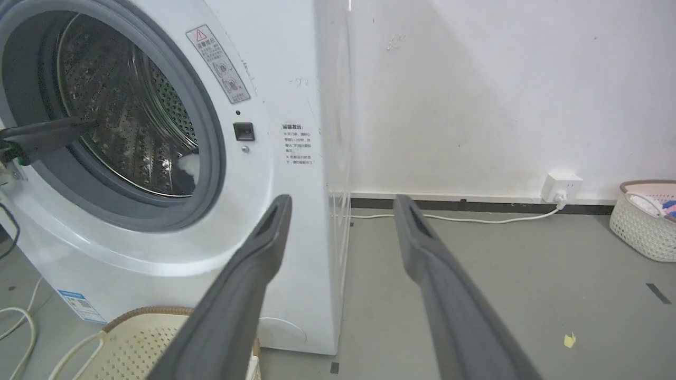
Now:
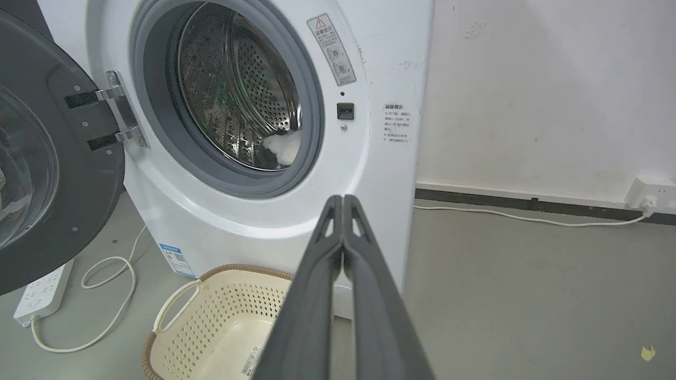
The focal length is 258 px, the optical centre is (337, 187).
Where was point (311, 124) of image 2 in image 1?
[209, 146]
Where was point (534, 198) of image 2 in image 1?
[463, 199]
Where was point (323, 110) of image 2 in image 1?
[220, 130]
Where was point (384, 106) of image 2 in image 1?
[282, 127]
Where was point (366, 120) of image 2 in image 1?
[266, 141]
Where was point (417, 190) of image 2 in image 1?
[356, 200]
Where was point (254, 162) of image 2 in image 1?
[172, 186]
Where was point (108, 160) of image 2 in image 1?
out of view
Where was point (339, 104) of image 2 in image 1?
[236, 124]
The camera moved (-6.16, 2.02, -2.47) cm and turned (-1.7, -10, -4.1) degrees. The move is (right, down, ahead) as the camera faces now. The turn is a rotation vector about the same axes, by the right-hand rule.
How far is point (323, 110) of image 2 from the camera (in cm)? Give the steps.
In image 1: (220, 130)
Lens distortion: small
With the camera's turn undone = (220, 130) rotated by (1.7, 10, 4.1) degrees = (274, 119)
Parallax in x = 274 − 323 = -49 px
Pixels from centre = 274 − 337 = -63 px
Depth = (focal length × move right − pixels from centre × move ahead) ÷ parallax = (258 × (-6.16) − (-63) × (-2.47)) ÷ (-49) = (-1589.28 − 155.61) ÷ (-49) = -1744.89 ÷ (-49) = 35.6 cm
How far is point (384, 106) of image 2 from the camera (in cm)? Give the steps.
In image 1: (282, 127)
Lens distortion: small
With the camera's turn undone = (282, 127) rotated by (1.7, 10, 4.1) degrees = (332, 118)
Parallax in x = 332 − 384 = -52 px
Pixels from centre = 332 − 337 = -5 px
Depth = (focal length × move right − pixels from centre × move ahead) ÷ parallax = (258 × (-6.16) − (-5) × (-2.47)) ÷ (-52) = (-1589.28 − 12.35) ÷ (-52) = -1601.63 ÷ (-52) = 30.8 cm
